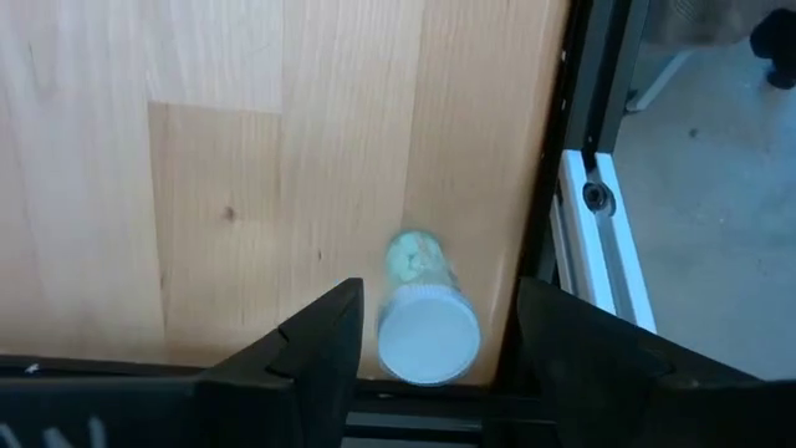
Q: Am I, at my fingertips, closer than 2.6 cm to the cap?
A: yes
